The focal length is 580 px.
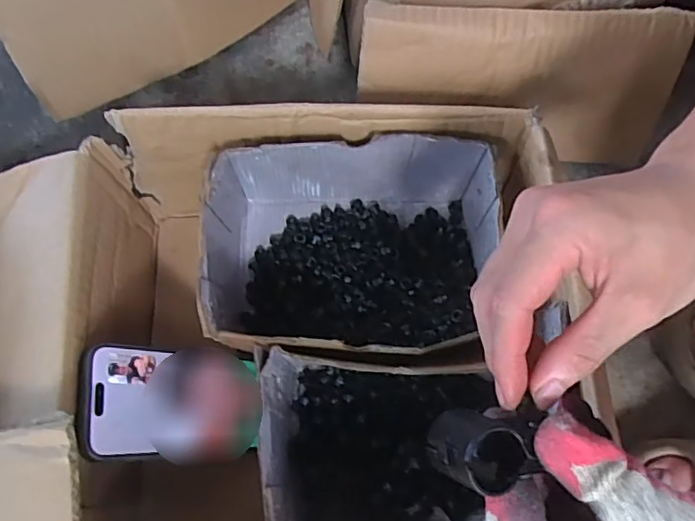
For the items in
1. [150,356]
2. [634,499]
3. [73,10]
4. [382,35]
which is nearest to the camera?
[634,499]

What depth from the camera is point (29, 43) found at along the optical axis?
49.6 centimetres

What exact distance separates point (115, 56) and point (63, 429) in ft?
1.19

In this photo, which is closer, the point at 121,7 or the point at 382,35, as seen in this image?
the point at 382,35

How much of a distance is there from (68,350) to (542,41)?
40.5cm

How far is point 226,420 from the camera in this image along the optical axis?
0.42m

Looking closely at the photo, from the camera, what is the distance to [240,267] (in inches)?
19.64

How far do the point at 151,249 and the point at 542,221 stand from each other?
360 millimetres

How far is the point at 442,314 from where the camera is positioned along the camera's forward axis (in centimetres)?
44.7

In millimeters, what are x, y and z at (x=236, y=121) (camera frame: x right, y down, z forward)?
(-82, -102, 426)

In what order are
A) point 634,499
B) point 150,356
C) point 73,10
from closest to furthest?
point 634,499, point 150,356, point 73,10

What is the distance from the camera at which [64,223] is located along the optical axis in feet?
1.24

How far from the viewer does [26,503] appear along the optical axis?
0.29m

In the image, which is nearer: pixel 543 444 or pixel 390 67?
pixel 543 444

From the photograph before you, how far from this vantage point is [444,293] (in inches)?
18.06

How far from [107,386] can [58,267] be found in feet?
0.27

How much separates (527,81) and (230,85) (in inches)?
11.39

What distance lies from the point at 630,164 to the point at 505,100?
0.472ft

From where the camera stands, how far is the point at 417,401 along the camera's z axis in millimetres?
449

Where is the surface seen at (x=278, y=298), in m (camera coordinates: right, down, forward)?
(-0.056, 0.031, 0.470)

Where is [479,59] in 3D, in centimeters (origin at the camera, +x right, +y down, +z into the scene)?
(10.5, -15.9, 45.9)

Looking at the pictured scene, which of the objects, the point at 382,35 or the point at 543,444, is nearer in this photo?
the point at 543,444

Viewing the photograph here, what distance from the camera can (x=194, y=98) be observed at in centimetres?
58.6
